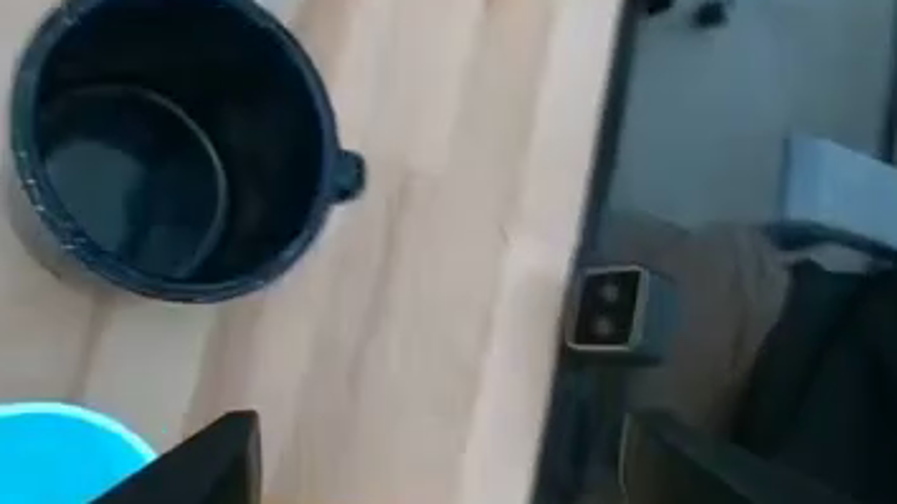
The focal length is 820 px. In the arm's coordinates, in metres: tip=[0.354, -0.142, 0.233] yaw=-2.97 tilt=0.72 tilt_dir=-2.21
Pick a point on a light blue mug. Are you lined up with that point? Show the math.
Light blue mug: pixel (19, 462)
Where the gripper would land if lowered vertically: (136, 429)
Error right in the image ≈ -0.023 m
Error up in the image ≈ -0.011 m
Image right, in the arm's axes = (cos(yaw), sin(yaw)) = (cos(-2.97), sin(-2.97)) = (-0.985, -0.171)
Image up, in the arm's axes = (-sin(yaw), cos(yaw)) = (0.171, -0.985)
Move = error right * image right + error up * image up = -0.023 * (-0.985, -0.171) + (-0.011) * (0.171, -0.985) = (0.021, 0.015) m
Target = tip + move = (0.354, -0.142) + (0.021, 0.015) = (0.375, -0.127) m
Distance to move = sqrt(0.021^2 + 0.015^2) = 0.026 m
Lined up (within 0.02 m)? 0.026 >= 0.02, so no
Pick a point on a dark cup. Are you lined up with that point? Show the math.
Dark cup: pixel (188, 170)
Where the gripper would land if lowered vertically: (136, 429)
Error right in the image ≈ 0.044 m
Error up in the image ≈ 0.104 m
Image right, in the arm's axes = (cos(yaw), sin(yaw)) = (cos(-2.97), sin(-2.97)) = (-0.985, -0.171)
Image up, in the arm's axes = (-sin(yaw), cos(yaw)) = (0.171, -0.985)
Move = error right * image right + error up * image up = 0.044 * (-0.985, -0.171) + 0.104 * (0.171, -0.985) = (-0.026, -0.110) m
Target = tip + move = (0.354, -0.142) + (-0.026, -0.110) = (0.328, -0.252) m
Distance to move = sqrt((-0.026)^2 + (-0.110)^2) = 0.113 m
Lined up (within 0.02 m)? 0.113 >= 0.02, so no
